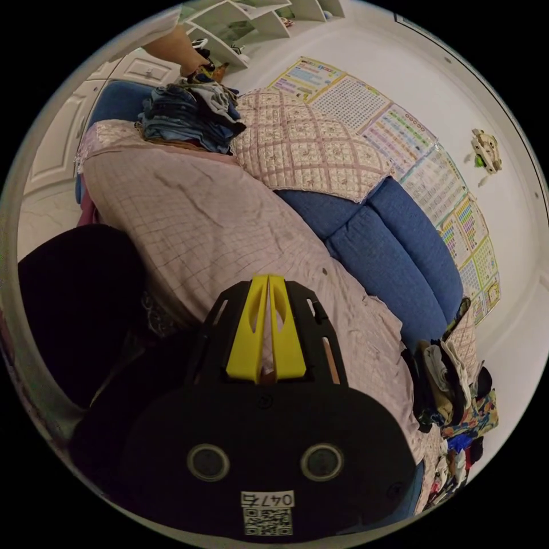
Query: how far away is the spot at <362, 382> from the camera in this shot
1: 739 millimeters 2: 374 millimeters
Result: 2
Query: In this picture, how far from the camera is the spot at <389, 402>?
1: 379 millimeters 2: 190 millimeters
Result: 1
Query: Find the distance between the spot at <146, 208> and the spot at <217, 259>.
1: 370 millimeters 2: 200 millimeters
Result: 2
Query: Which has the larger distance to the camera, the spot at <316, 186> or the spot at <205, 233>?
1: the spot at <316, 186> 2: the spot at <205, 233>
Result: 1
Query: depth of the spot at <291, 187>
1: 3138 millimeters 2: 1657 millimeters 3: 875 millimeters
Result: 3
